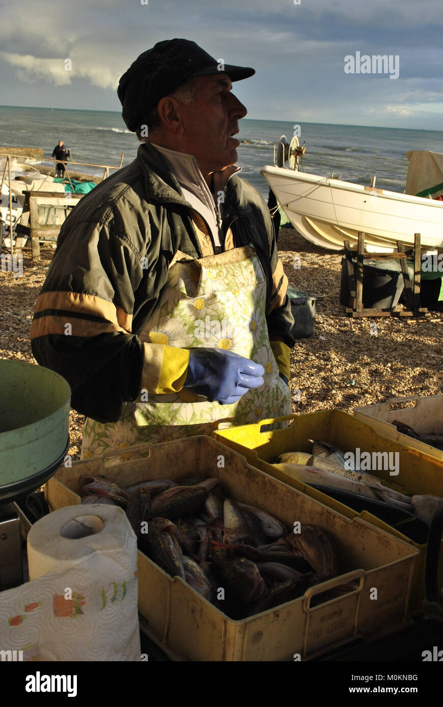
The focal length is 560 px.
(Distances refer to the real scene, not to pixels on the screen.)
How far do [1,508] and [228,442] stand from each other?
1.08 meters

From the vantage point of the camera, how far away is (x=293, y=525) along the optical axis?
188 centimetres

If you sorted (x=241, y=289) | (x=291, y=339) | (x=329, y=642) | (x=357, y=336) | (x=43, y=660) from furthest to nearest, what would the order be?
(x=357, y=336) > (x=291, y=339) > (x=241, y=289) > (x=329, y=642) > (x=43, y=660)

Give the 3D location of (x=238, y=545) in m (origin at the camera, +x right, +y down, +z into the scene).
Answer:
(0.05, 0.60, 1.76)

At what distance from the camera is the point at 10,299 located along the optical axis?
9.52 metres

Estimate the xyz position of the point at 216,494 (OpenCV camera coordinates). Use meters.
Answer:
(-0.02, 0.53, 2.10)

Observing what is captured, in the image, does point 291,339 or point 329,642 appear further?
point 291,339

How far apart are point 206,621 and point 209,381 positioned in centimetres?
96

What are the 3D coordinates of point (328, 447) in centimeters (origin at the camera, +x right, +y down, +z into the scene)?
(47, 41, 248)

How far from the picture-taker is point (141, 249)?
2090mm

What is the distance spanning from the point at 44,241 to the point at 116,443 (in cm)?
1043

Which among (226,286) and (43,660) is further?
(226,286)

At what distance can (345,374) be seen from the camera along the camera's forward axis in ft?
23.5

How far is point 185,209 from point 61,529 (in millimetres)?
1496

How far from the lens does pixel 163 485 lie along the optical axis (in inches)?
82.0

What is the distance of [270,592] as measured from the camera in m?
1.56

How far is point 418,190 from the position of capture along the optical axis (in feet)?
43.7

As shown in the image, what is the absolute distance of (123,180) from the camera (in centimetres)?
218

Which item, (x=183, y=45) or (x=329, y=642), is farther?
(x=183, y=45)

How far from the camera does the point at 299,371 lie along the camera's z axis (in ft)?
23.5

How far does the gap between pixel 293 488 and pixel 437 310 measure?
8.63m

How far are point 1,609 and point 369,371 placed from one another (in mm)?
6737

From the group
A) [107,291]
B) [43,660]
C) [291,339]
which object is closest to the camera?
[43,660]
